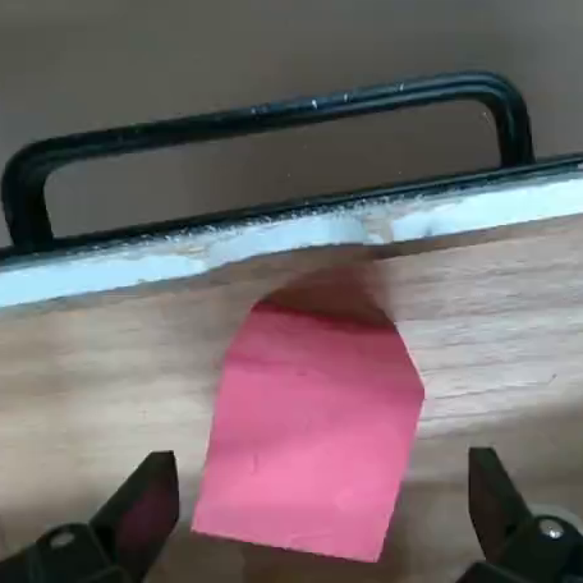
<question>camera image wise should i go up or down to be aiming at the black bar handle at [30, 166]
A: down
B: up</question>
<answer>B</answer>
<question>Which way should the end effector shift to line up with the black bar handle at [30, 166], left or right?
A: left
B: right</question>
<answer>A</answer>
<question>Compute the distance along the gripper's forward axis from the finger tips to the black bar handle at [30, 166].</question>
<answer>0.9 centimetres.</answer>
